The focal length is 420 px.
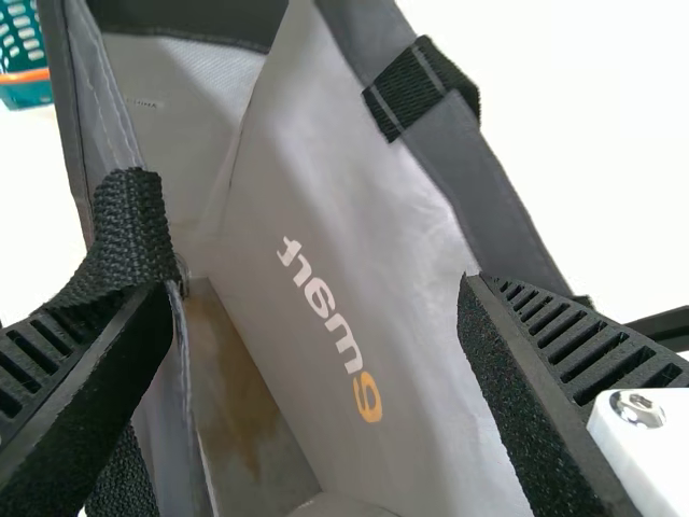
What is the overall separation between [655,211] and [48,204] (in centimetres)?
63.0

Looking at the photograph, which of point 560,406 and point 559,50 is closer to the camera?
point 560,406

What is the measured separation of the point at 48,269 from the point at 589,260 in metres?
0.589

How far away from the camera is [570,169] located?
452 millimetres

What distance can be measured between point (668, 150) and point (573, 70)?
0.116 m

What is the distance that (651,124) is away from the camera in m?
0.374

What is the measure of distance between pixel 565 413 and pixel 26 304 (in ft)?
1.685

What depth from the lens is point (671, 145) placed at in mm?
367

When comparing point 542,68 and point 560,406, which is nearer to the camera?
point 560,406

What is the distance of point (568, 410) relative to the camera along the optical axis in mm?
68

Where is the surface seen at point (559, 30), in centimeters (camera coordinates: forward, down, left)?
(41.1, -22.3, -21.0)

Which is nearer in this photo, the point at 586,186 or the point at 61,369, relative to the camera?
the point at 61,369

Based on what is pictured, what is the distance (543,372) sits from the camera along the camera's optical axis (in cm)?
7.6

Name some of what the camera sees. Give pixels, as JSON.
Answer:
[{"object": "bag", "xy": [388, 215]}]

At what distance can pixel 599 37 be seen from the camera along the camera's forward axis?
385 mm

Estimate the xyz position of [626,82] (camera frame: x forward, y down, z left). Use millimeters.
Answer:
(379, -159, -254)

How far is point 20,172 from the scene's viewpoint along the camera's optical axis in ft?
1.553

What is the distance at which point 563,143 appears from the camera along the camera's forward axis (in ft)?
1.469
